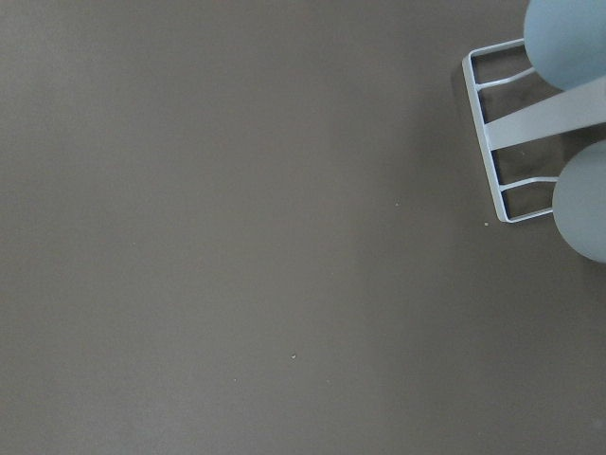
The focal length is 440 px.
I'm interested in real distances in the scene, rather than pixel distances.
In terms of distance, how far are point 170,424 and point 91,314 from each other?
10.9 cm

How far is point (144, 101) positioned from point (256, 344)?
209 mm

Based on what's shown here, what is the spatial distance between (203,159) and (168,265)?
0.289ft

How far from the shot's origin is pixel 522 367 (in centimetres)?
35.1

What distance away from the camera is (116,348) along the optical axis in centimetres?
35.3

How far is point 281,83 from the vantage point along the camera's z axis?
0.338 meters

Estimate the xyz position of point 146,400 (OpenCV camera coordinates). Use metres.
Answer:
(-0.127, 0.137, 0.355)

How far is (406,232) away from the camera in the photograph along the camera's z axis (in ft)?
1.132

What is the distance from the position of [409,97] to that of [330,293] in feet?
0.537

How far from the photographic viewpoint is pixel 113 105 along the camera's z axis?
341mm

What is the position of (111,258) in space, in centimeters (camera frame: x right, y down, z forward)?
(-15.2, 2.2, 34.8)

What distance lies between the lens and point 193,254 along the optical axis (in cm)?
34.7

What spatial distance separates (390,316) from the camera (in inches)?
13.75

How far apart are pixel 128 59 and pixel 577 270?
38.6 centimetres

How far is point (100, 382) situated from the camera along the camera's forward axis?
1.163 feet

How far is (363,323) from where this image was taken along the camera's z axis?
13.78 inches

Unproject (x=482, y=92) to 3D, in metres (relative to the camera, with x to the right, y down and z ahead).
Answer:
(0.137, -0.106, 0.338)

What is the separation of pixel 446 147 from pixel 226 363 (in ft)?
0.796
